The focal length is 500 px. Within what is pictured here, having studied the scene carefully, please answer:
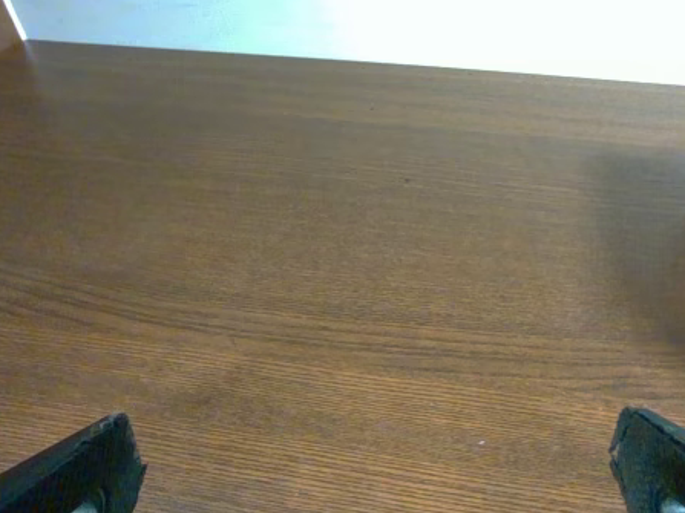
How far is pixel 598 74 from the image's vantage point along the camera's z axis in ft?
1.778

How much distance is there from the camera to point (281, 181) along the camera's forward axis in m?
0.413

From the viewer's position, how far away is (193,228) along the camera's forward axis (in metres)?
0.372

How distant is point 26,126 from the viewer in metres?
0.500

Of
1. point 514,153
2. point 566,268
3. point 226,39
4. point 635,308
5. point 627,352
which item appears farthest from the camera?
point 226,39

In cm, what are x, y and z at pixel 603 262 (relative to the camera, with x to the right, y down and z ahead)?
(17.9, 0.4, 32.6)

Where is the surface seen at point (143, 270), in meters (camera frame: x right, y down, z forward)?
(-0.132, 0.009, 0.342)

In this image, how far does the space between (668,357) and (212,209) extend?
32.3cm

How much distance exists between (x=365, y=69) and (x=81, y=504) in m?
0.560

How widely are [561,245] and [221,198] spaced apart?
0.847 ft

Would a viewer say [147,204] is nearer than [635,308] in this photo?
No

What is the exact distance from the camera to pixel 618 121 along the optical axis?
1.539ft

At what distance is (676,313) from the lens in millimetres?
290

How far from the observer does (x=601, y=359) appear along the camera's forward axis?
26.9cm

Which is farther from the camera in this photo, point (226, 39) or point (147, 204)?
point (226, 39)

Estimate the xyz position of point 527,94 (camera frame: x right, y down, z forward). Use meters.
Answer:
(0.198, -0.173, 0.517)

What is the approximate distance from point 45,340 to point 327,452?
182 mm

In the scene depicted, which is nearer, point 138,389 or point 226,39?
point 138,389

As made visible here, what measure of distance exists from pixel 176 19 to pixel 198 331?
464 millimetres

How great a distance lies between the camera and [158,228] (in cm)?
37.4

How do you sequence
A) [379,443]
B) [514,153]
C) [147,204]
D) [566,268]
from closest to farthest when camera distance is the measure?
[379,443] < [566,268] < [147,204] < [514,153]

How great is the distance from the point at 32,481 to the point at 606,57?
0.622 metres

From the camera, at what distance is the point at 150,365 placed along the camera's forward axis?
0.285m
